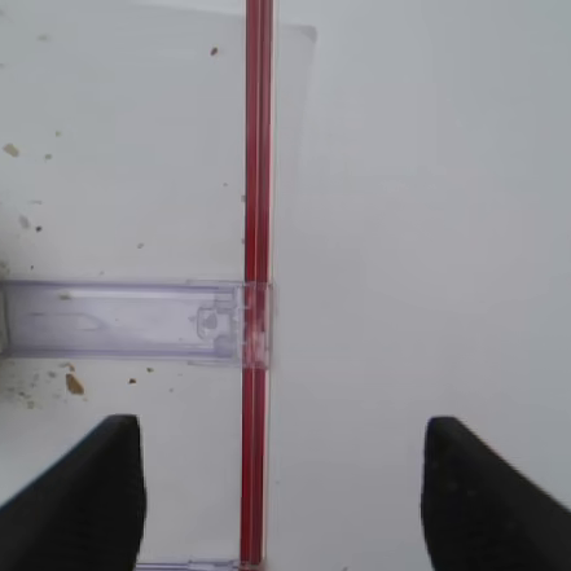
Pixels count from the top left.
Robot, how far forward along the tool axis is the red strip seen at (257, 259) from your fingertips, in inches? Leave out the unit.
6.2
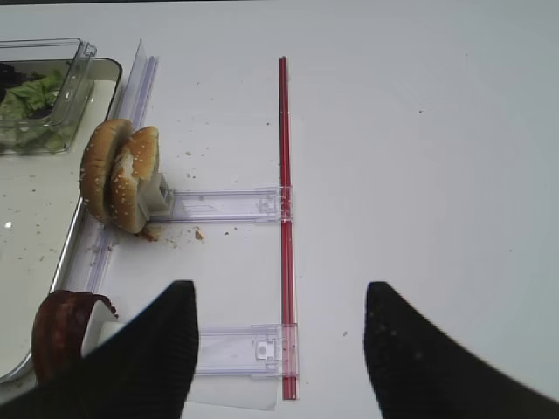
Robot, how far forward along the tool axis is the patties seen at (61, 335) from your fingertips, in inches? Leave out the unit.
4.9
